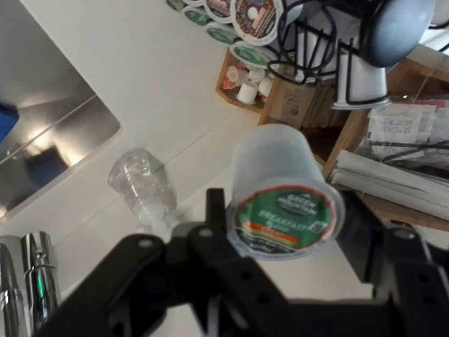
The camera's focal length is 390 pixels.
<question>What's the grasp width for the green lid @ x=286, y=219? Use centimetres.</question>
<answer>3.9</answer>
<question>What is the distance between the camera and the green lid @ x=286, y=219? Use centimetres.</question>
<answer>14.7</answer>
